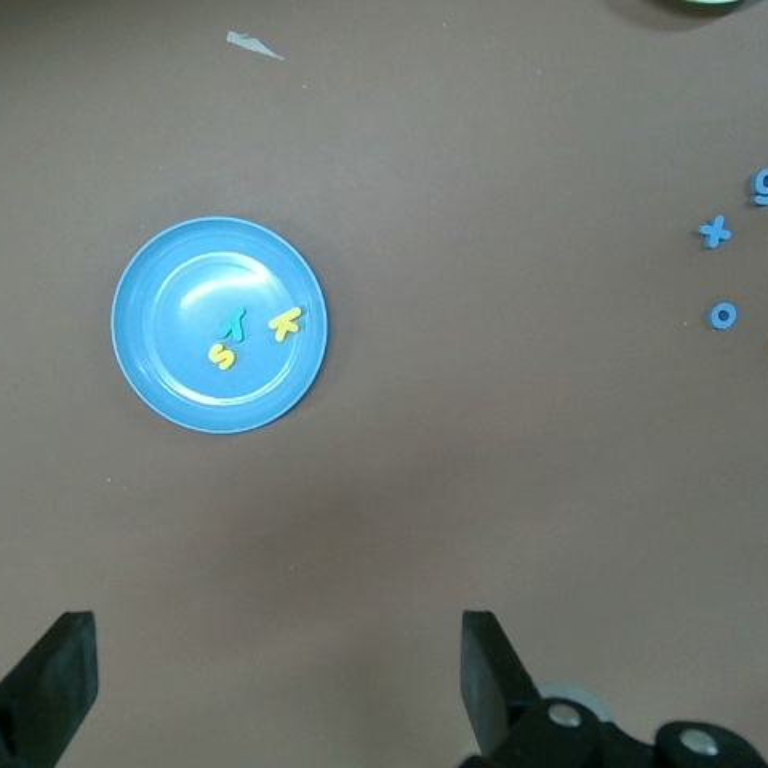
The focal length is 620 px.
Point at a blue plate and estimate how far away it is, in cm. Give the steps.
Position in the image: (221, 328)
Edge pixels: (112, 325), (327, 325)
Span in the image = 327 − 112 = 215 px
Physical span ≈ 19.7 cm
Distance from the camera = focal length × physical span / span in the image = 620 × 19.7 / 215 = 56.8 cm
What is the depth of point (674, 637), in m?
0.65
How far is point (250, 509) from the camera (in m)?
0.62
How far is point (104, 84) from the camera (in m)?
0.56
